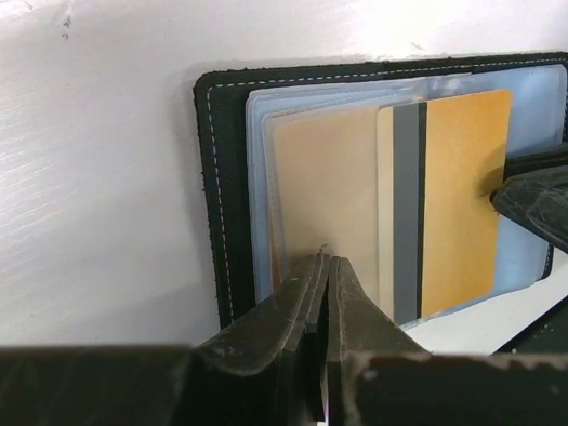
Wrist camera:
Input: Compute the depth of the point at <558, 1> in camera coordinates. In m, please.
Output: 0.170 m
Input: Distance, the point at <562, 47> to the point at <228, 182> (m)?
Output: 0.148 m
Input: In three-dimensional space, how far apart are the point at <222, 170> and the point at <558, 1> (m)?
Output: 0.148 m
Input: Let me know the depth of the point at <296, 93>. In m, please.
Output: 0.134 m
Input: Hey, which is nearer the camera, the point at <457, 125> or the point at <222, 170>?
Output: the point at <222, 170>
